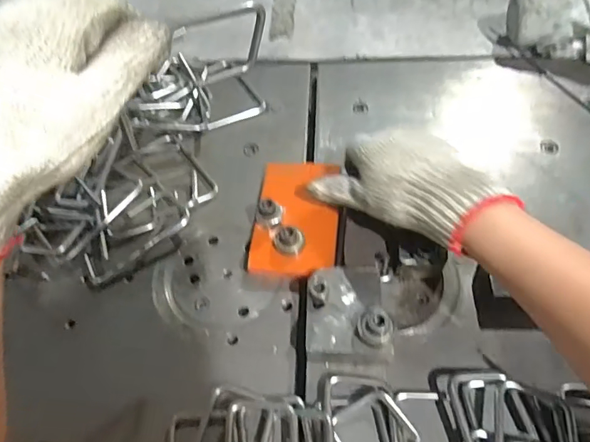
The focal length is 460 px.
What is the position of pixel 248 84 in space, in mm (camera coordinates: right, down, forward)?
(-56, -167, 557)

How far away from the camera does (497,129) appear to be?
497 millimetres

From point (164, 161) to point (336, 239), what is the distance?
20.9cm

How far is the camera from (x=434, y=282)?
391 mm

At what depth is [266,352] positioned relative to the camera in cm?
36.8

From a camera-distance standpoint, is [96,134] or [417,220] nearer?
[96,134]

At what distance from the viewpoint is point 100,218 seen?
17.25 inches

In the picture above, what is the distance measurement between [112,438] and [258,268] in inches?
6.73

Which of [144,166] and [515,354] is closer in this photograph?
[515,354]

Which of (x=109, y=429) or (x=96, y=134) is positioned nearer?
(x=96, y=134)

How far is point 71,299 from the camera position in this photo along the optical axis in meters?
0.408

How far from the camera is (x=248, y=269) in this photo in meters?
0.408

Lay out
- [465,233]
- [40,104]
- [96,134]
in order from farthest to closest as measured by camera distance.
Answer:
1. [465,233]
2. [96,134]
3. [40,104]

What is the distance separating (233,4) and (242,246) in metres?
0.429

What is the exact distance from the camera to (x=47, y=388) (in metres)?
0.347

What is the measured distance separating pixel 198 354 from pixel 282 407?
83 millimetres

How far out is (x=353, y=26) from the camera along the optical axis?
62.3 centimetres

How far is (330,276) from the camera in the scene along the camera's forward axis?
0.368m

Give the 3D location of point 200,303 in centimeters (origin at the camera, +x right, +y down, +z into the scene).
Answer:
(-8.3, 7.2, 39.9)

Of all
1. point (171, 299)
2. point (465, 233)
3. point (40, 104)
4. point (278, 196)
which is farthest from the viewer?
point (278, 196)

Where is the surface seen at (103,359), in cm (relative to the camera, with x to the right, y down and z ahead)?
(-15.5, 11.2, 36.9)

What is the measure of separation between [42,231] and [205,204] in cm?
15.6

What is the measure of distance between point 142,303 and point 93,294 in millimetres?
48
